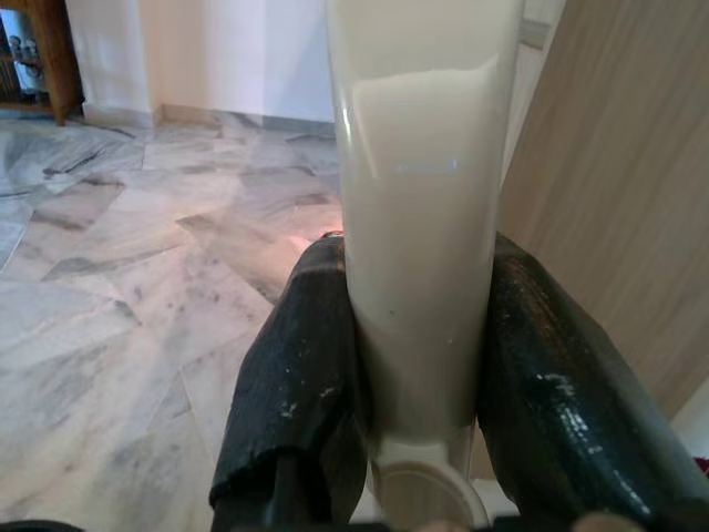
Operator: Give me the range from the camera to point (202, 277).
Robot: around 52.4 inches
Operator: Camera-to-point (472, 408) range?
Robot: around 2.7 inches
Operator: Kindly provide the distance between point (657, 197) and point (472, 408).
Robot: around 25.3 inches
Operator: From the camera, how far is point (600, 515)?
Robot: around 2.4 inches
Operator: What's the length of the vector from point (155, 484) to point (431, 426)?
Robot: around 36.3 inches
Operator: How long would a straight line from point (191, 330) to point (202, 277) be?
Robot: around 9.0 inches
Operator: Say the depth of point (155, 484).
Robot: around 32.2 inches
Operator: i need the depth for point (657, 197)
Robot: around 22.9 inches
